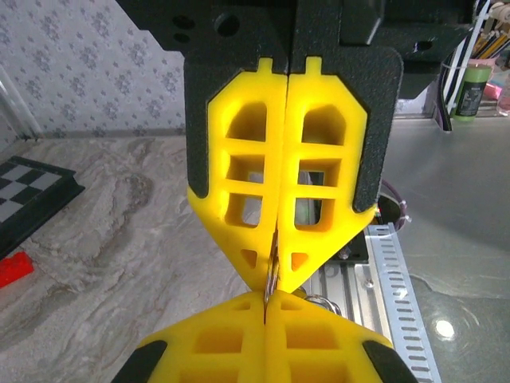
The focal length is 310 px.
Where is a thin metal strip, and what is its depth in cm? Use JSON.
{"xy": [409, 338], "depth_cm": 35.4}
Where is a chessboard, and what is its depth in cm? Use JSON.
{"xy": [36, 189], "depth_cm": 54.8}
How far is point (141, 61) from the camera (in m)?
0.696
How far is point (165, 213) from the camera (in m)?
0.538
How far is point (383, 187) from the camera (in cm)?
53.9
